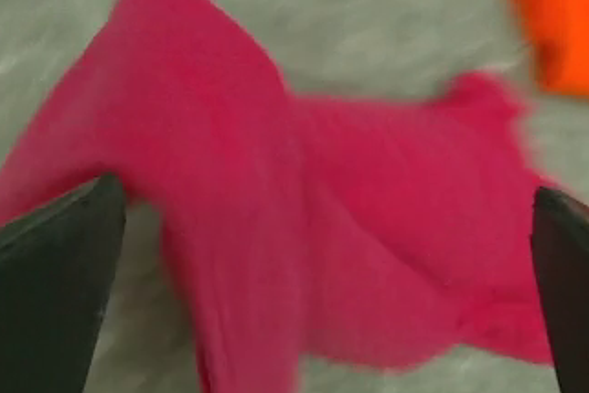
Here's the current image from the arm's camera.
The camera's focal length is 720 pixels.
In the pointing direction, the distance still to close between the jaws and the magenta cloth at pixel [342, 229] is 14.3 centimeters.
